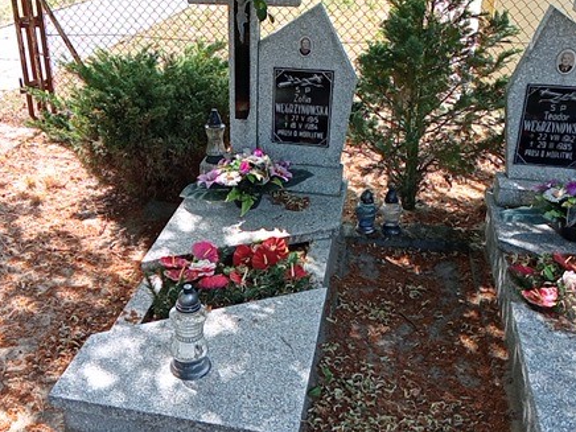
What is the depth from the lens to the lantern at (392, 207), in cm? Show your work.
Opposite edges: (391, 185), (391, 236)
Physical span across the line of sight ≈ 25.3 cm
Apparent span = 236 − 185 = 51 px
Focal length ≈ 680 px
Distance = focal length × physical span ÷ apparent span = 680 × 25.3 ÷ 51 = 337.3 cm
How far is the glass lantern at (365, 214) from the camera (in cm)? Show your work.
Opposite edges: (366, 188), (365, 235)
Physical span across the line of sight ≈ 23.5 cm
Apparent span = √((366 − 365)² + (235 − 188)²) = 47 px
Distance = focal length × physical span ÷ apparent span = 680 × 23.5 ÷ 47 = 340.0 cm
